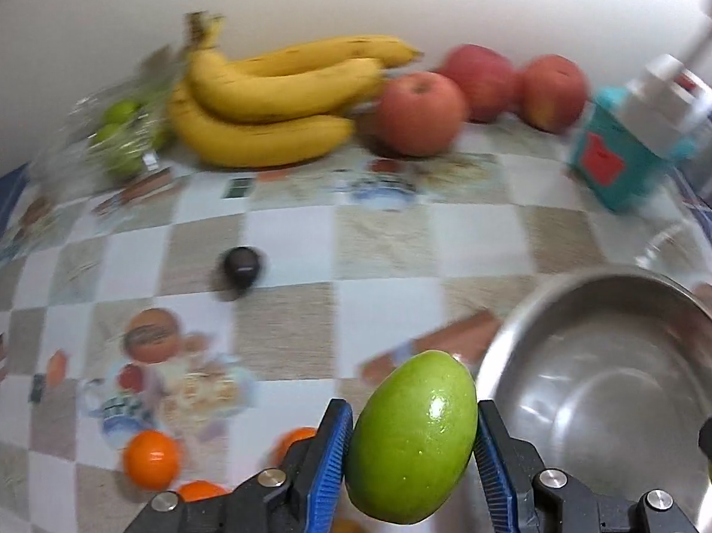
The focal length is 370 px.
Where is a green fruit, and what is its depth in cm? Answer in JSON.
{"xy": [411, 438], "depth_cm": 9.2}
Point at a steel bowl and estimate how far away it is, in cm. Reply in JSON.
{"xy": [611, 370], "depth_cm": 21.8}
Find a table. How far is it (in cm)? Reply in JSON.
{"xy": [294, 226], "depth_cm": 24.4}
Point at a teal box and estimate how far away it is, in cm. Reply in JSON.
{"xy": [620, 160], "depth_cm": 24.0}
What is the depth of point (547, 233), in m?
0.26
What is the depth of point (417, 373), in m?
0.11
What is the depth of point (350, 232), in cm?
24.5
